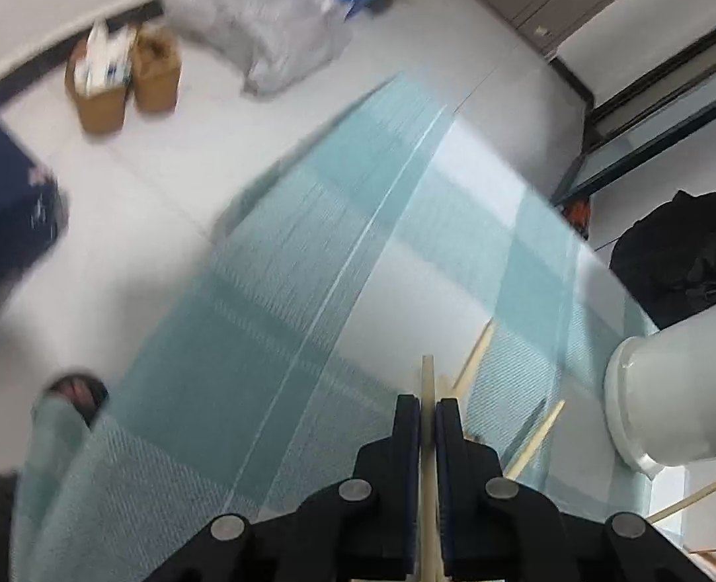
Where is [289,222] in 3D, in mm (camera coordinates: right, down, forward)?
(-32, -31, 182)

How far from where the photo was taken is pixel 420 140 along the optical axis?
0.25 m

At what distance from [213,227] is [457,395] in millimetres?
541

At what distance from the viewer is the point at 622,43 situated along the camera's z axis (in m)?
1.60

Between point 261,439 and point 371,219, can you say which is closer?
point 261,439

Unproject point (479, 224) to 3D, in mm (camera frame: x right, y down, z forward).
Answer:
(76, -42, 246)

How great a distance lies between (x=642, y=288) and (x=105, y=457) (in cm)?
68.5

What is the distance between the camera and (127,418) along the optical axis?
12.1 centimetres

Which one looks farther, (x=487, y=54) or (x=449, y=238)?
(x=487, y=54)

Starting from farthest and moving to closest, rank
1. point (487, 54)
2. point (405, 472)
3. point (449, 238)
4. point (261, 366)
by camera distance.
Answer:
point (487, 54), point (449, 238), point (261, 366), point (405, 472)

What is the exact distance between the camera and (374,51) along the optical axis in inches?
41.24

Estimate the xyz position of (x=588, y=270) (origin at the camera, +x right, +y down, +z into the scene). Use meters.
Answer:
(0.188, -0.018, 0.297)

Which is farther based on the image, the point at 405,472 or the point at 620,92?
the point at 620,92

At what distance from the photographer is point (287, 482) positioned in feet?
0.46

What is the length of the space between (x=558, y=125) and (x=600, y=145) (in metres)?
0.22

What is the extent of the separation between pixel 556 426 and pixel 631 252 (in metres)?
0.57

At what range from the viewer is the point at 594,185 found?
0.96m

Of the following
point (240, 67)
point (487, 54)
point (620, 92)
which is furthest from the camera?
point (620, 92)

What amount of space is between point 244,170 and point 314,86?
323 mm

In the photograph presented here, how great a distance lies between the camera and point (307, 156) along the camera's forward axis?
20.2 centimetres

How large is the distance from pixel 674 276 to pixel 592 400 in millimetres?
405

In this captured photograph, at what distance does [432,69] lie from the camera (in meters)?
1.16

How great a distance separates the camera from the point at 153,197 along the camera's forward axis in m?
0.59
